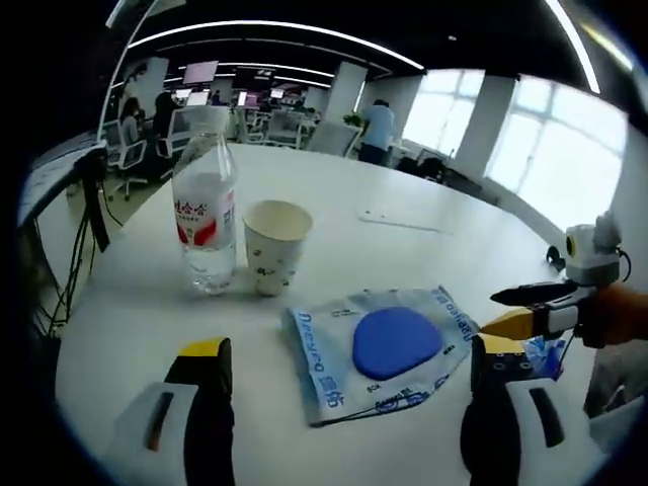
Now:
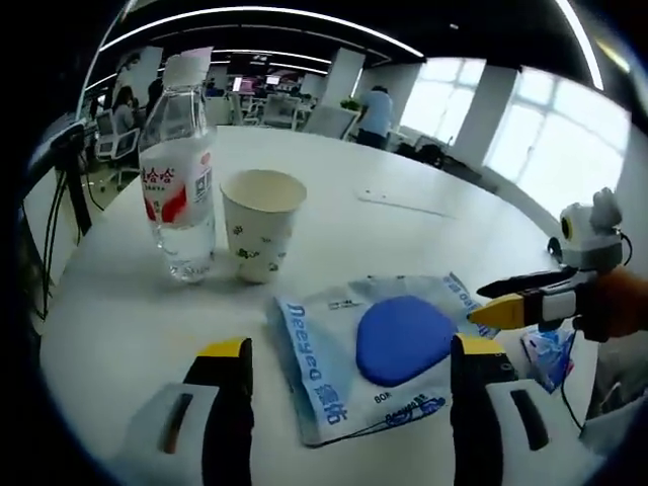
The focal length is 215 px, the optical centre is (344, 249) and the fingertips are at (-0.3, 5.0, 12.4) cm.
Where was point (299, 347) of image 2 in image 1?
[307, 346]
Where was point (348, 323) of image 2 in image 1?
[347, 328]
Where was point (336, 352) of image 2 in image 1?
[336, 351]
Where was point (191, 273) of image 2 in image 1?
[215, 287]
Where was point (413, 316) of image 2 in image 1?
[403, 323]
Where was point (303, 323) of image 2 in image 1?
[310, 327]
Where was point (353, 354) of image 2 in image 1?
[350, 353]
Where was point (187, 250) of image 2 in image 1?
[214, 269]
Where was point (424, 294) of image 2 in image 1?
[414, 304]
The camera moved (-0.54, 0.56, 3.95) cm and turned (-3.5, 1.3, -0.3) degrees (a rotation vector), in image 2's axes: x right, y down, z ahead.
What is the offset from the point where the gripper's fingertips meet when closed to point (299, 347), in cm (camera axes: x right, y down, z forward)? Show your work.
In image 1: (307, 346)
Lens distortion: small
Without the rotation = (307, 346) rotated by (3.5, -1.3, 0.3) degrees = (302, 331)
Disparity in y = 331 - 347 = -16 px
Pixels from centre = 331 - 249 = 82 px
Depth = (focal length * move down - pixels from centre * move ahead) / disparity = (215 * 0.56 - 82 * 3.95) / (-16) = (120.4 - 323.9) / (-16) = -203.5 / (-16) = 12.7 cm
Right of the camera ≈ -2.9 cm
Down from the camera ≈ 6.3 cm
Offset = (right, down, depth) - fingertips = (-2.9, 6.3, 12.7) - (-0.3, 5.0, 12.4) = (-2.6, 1.3, 0.3) cm
Is that point where the fingertips would close? maybe
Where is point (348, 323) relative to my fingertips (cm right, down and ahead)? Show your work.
In image 1: (347, 328)
Lens distortion: too large to triangulate
Estimated depth ≈ 16.4 cm
Right of the camera ≈ 0.4 cm
Down from the camera ≈ 5.9 cm
Offset = (right, down, depth) - fingertips = (0.4, 5.9, 16.4) - (-0.3, 5.0, 12.4) = (0.7, 0.9, 4.0) cm
Is that point where the fingertips would close? no
